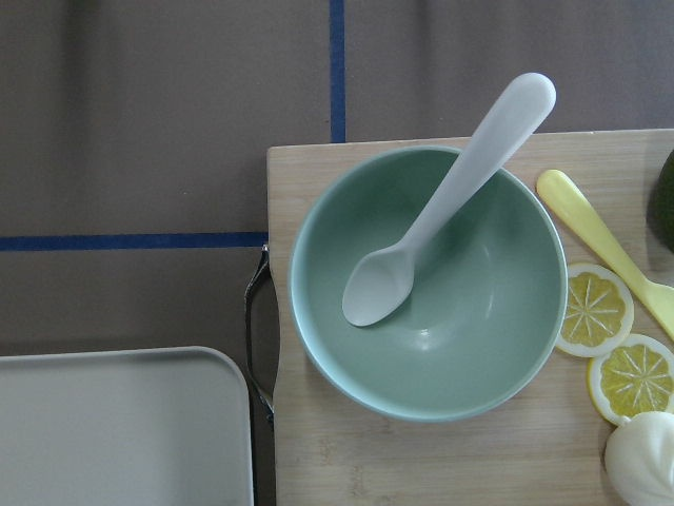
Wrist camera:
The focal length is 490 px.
Which object lies further away from the lens, the spot at (520,222) or the spot at (271,258)?
spot at (271,258)
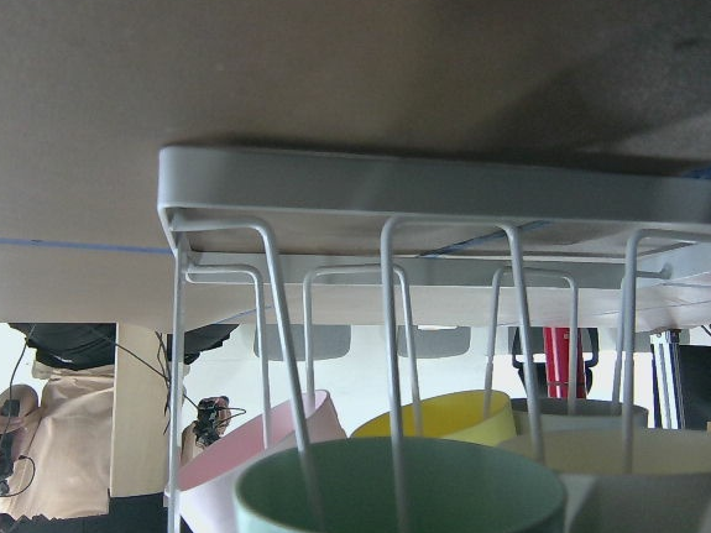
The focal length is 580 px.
Which object lies further away from the lens, the spot at (448,482) or the spot at (338,16)?
spot at (448,482)
